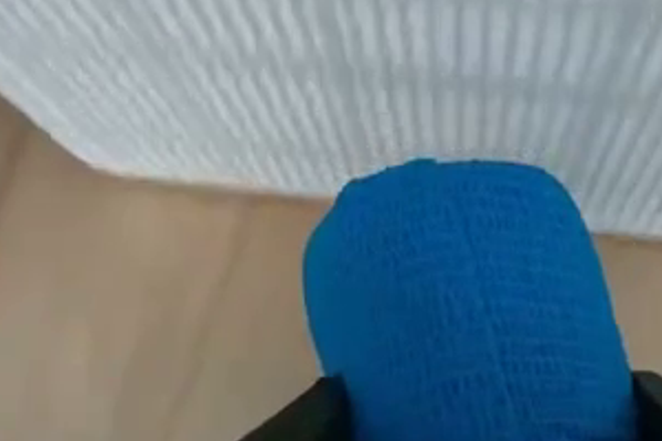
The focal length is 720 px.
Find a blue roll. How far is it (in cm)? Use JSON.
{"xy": [466, 334], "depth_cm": 9.9}
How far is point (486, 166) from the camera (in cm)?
11.1
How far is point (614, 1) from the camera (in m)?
0.087
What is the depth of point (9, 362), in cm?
14.8
